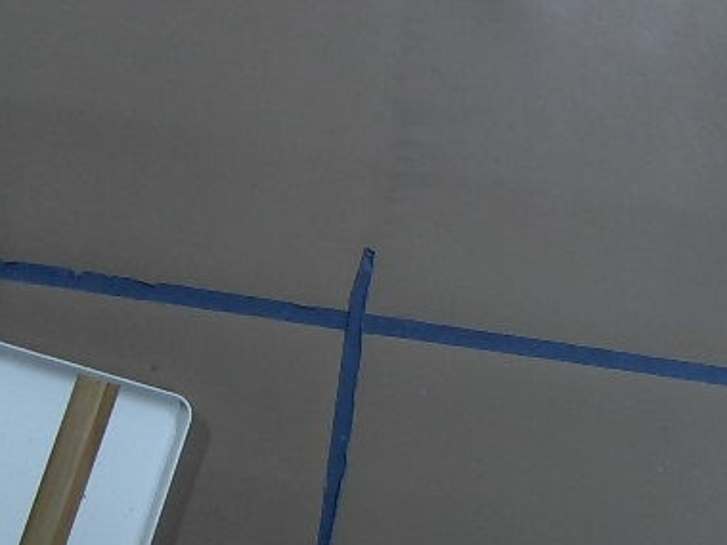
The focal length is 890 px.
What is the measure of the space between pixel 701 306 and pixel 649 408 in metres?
0.063

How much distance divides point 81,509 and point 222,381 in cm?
8.7

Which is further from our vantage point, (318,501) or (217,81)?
(217,81)

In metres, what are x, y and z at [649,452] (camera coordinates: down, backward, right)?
(0.095, -0.455, 0.151)

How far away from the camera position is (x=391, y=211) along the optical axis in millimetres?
458

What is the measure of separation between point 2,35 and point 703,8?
0.368m

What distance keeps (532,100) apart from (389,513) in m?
0.229

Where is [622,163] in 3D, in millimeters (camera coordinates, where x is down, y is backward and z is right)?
(-59, -479, 140)

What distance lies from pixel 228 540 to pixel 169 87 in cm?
22.2

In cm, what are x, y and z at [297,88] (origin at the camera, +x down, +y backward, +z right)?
(-9.2, -46.2, -3.3)

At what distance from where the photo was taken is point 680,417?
18.12 inches

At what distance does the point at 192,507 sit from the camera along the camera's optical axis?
16.57 inches

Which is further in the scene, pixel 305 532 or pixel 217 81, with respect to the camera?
pixel 217 81

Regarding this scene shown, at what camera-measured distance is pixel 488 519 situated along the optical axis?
17.25 inches

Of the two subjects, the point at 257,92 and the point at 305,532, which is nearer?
the point at 305,532

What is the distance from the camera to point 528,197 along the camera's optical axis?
469 mm

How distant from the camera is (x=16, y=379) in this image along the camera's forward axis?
421mm

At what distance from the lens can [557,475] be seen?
0.447 metres

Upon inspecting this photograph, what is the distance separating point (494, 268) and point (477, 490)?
114 mm

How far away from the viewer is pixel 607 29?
491mm

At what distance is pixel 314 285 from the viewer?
0.447 metres
